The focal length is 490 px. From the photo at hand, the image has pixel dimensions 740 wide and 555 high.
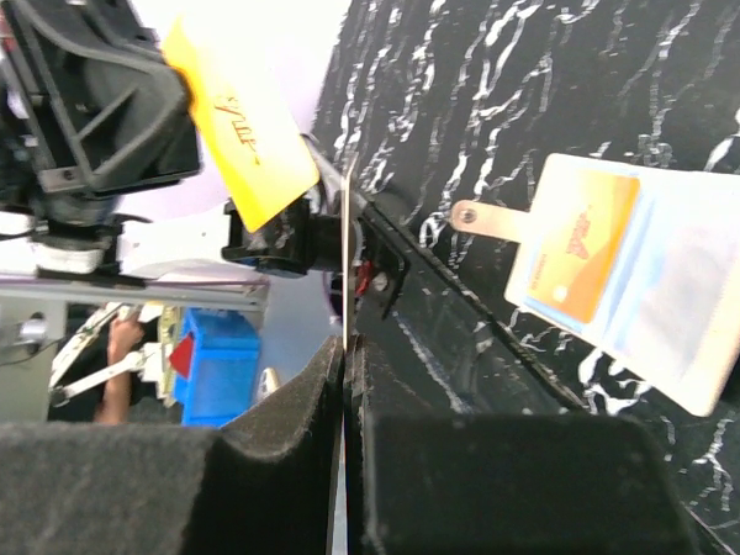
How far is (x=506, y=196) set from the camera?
1.181 feet

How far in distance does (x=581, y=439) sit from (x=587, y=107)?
0.321 meters

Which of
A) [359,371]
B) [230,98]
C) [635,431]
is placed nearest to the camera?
[635,431]

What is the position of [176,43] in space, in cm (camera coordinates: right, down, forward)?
(-7.5, -9.1, 18.9)

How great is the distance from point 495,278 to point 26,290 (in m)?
0.692

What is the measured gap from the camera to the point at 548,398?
0.311m

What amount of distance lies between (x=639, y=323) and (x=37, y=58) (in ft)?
1.081

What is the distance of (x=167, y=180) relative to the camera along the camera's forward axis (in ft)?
0.849

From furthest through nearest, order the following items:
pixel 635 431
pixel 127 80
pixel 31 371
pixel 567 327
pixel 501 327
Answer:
pixel 31 371
pixel 501 327
pixel 567 327
pixel 127 80
pixel 635 431

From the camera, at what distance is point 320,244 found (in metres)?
0.502

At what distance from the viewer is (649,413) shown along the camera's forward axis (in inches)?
9.86

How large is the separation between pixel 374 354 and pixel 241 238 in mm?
386

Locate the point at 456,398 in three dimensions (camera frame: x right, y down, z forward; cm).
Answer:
(6.9, 9.6, 38.0)

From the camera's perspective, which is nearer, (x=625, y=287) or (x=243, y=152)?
(x=243, y=152)

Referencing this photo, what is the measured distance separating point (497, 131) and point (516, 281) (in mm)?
122

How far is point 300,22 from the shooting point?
680mm

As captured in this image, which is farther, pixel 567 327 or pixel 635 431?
pixel 567 327

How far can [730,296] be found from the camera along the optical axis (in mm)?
213

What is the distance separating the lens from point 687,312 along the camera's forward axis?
0.229 metres

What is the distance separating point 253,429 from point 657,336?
234 millimetres

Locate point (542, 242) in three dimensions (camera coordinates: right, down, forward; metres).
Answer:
(0.113, -0.023, 0.316)

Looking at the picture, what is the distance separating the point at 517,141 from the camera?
1.167ft

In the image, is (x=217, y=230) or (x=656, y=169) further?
(x=217, y=230)
